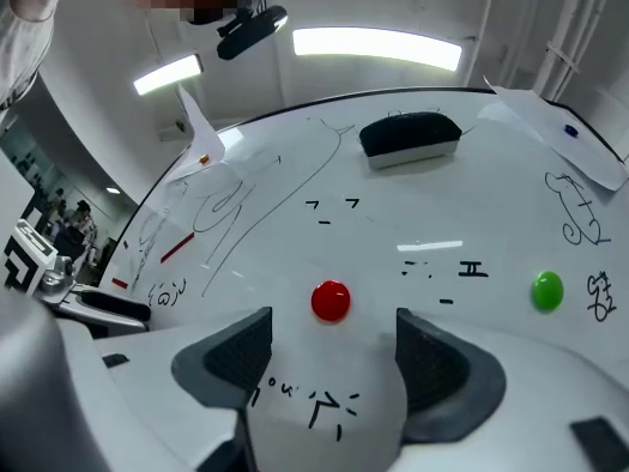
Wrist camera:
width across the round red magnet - 31 mm
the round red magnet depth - 130 mm
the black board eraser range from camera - 181 mm
